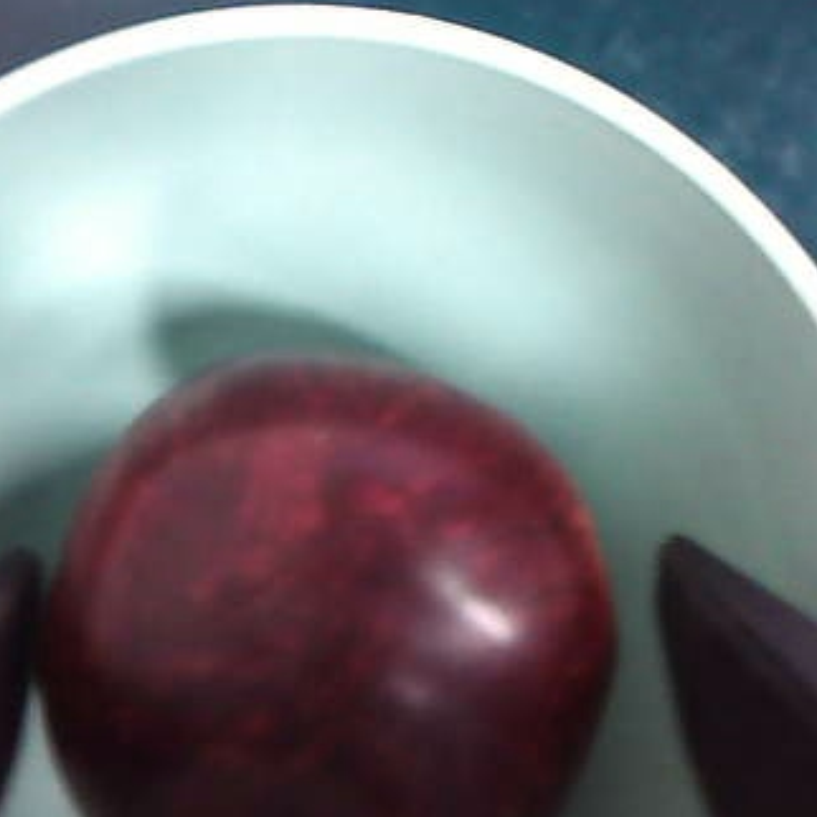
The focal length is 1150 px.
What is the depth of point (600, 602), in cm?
11.2
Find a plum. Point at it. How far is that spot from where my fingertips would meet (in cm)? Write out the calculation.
Where the fingertips would meet: at (363, 575), depth ~ 12.3 cm
Plum: at (331, 633), depth ~ 10.0 cm
Forward = object depth - fingertip depth = 10.0 - 12.3 = -2.3 cm
Right of the fingertips ~ -0.3 cm
Down from the fingertips ~ -0.1 cm
Straight-line distance = sqrt(forward**2 + right**2 + down**2) = sqrt((-2.3)**2 + (-0.3)**2 + (-0.1)**2) = 2.3 cm
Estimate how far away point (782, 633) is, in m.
0.098
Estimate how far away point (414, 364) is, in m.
0.165
